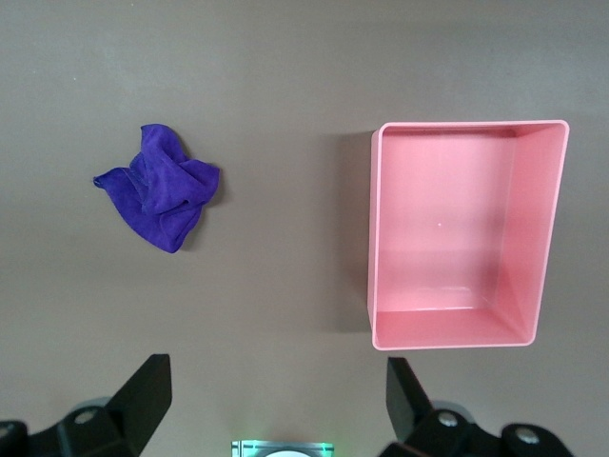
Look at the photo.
What's the distance to the spot at pixel (386, 28) from the camera position? -> 52 cm
distance from the pink bin seen at (373, 238) to the spot at pixel (331, 77)? -> 24 cm
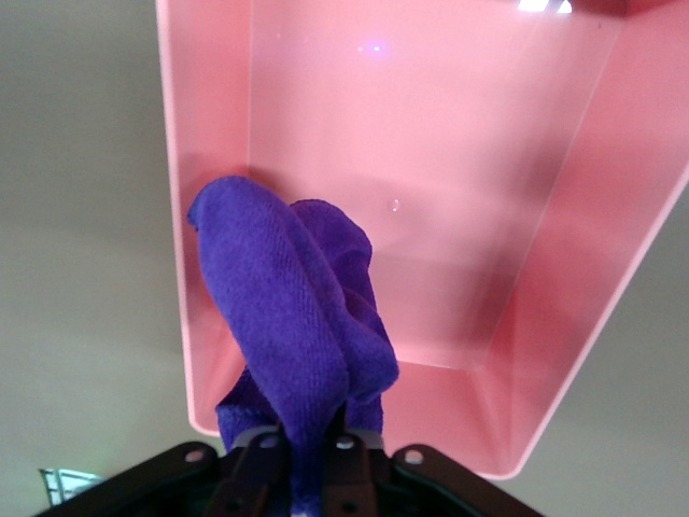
What's the distance to the cloth seen at (303, 323) from the camera position? -> 12 cm
distance from the cloth seen at (303, 323) to the spot at pixel (15, 208)? -> 34 cm
